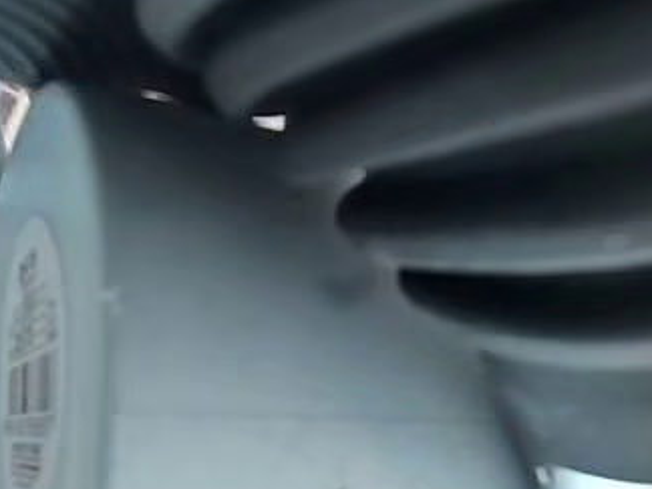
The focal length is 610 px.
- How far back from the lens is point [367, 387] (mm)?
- It's 71 millimetres away.
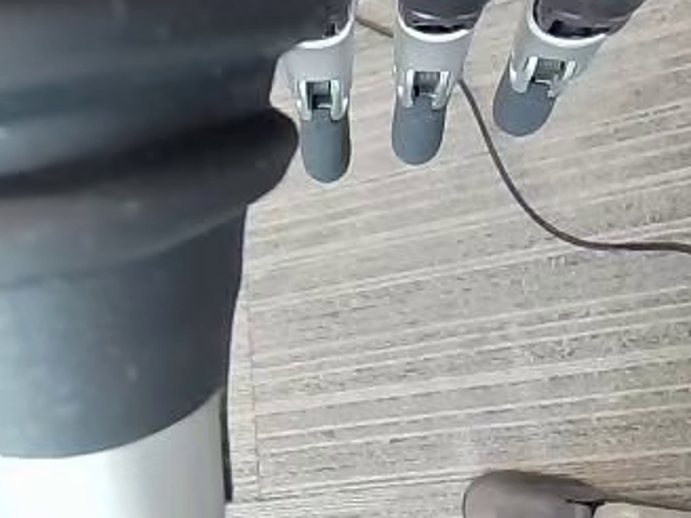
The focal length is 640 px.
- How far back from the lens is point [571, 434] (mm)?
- It's 619 millimetres away.
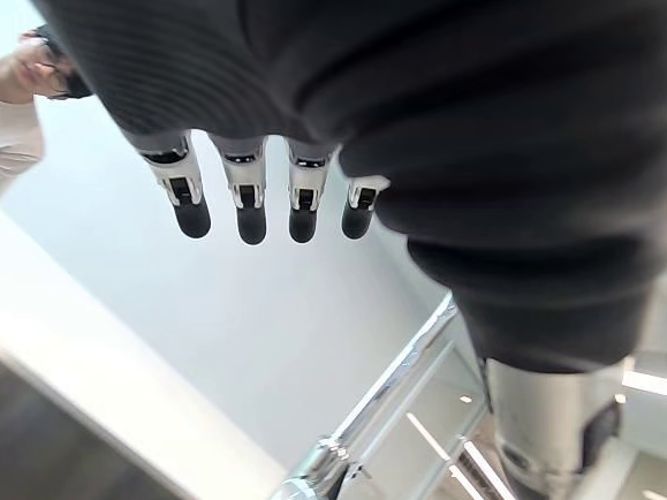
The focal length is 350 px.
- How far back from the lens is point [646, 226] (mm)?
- It's 59 millimetres away.
